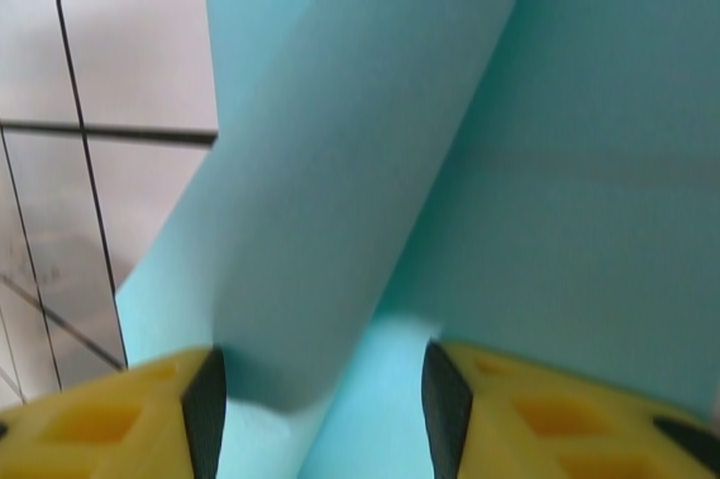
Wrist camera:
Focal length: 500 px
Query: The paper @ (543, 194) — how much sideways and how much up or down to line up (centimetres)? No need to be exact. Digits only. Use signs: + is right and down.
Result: (3, -4)
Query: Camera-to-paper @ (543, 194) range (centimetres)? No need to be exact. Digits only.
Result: 7
